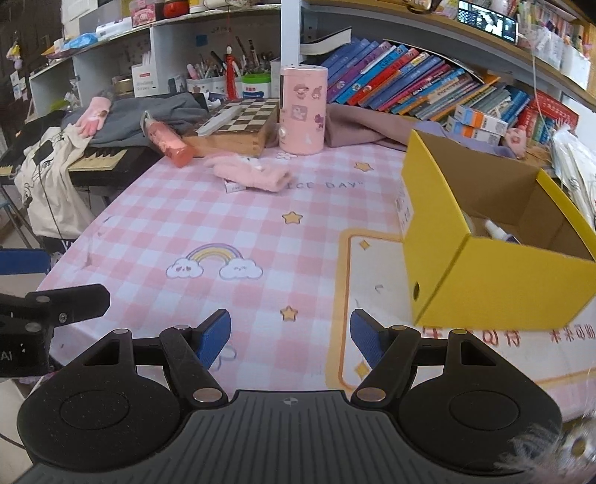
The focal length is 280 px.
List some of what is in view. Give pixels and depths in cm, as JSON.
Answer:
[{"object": "open yellow box", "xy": [495, 257], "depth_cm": 16.1}, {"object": "pink glove", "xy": [251, 172], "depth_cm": 37.9}, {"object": "rose spray bottle", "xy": [166, 140], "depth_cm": 42.6}, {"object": "pink cylinder", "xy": [303, 110], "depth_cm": 42.2}, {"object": "small white bottle", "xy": [497, 232], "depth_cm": 30.5}]

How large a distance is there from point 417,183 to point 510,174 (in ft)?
0.604

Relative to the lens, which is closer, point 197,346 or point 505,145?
point 197,346

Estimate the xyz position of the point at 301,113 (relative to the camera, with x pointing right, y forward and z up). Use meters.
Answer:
(0.021, 0.427, 0.225)

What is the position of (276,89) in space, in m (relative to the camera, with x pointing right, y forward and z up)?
(-0.033, 0.626, 0.404)

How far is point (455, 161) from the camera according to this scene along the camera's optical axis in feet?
1.026

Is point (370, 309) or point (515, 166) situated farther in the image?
point (515, 166)

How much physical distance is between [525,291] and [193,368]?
0.848ft

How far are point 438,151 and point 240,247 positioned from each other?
279mm

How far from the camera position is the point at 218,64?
0.683m

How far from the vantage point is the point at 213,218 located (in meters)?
0.344

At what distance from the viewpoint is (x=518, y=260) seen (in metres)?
0.158

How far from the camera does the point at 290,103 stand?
419 millimetres

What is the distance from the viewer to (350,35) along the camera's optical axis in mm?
470

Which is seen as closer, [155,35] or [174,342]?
[174,342]

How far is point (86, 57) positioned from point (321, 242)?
106.6cm

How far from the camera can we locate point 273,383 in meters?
0.200

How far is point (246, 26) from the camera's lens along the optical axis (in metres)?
0.666
